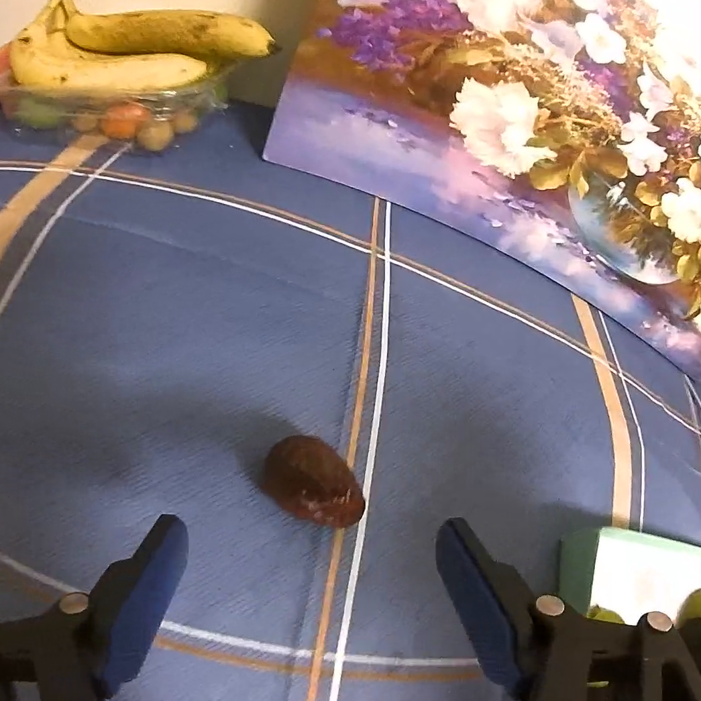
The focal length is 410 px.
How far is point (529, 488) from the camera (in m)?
0.205
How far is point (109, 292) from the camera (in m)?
0.180
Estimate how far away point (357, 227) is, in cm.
24.8
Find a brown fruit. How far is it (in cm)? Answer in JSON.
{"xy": [314, 482], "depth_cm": 14.8}
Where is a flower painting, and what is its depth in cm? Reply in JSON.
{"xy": [571, 105], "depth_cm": 18.3}
